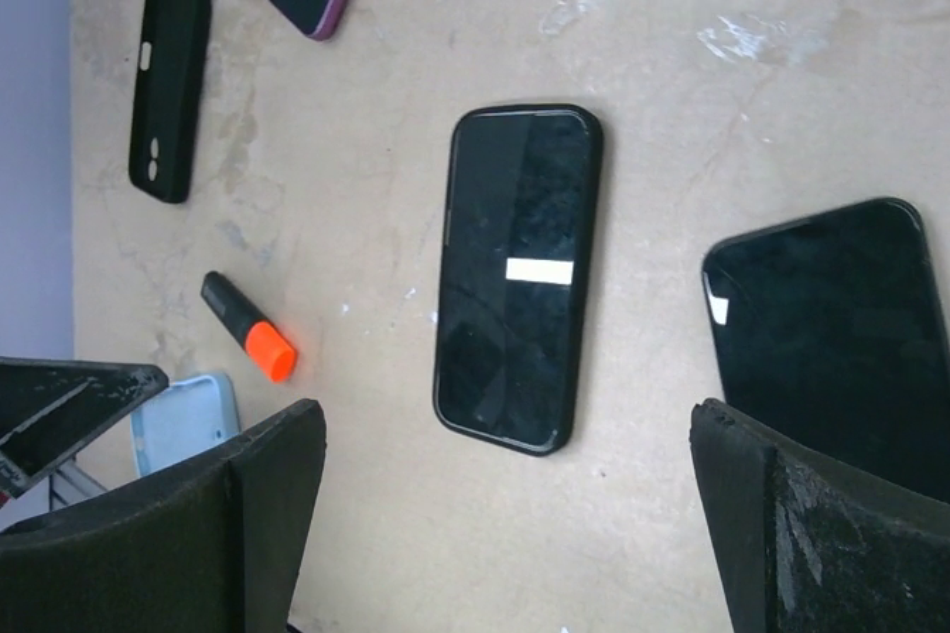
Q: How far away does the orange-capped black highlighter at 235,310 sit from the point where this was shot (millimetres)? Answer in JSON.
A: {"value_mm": 400}
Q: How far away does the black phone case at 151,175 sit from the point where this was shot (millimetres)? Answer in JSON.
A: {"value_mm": 471}
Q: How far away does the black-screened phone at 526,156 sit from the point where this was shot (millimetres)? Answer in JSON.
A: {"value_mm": 264}
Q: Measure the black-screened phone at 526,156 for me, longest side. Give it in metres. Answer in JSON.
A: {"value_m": 0.149}
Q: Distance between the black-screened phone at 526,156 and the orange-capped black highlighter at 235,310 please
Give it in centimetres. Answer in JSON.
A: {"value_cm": 23.9}
